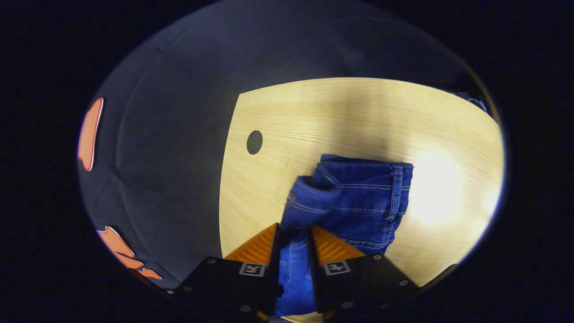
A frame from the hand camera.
The camera sees the jeans at x=363, y=193 at a depth of 5.6 inches.
In the real scene, the point at x=329, y=167 and the jeans at x=363, y=193 are separated by 2.1 inches, point to point.
The actual distance between the point at x=266, y=185 and the point at x=292, y=181 is close to 2.5 inches.
The point at x=292, y=181 sits deeper in the scene than the point at x=329, y=167, by 2.3 inches.
Looking at the point at x=314, y=156 and the point at x=266, y=185, what sits nearer the lens is the point at x=314, y=156.
The point at x=332, y=180 has a depth from the camera of 6.1 inches.
The point at x=227, y=174 appears at a camera distance of 14.3 inches.
The camera sees the point at x=315, y=238 at a depth of 4.2 inches.
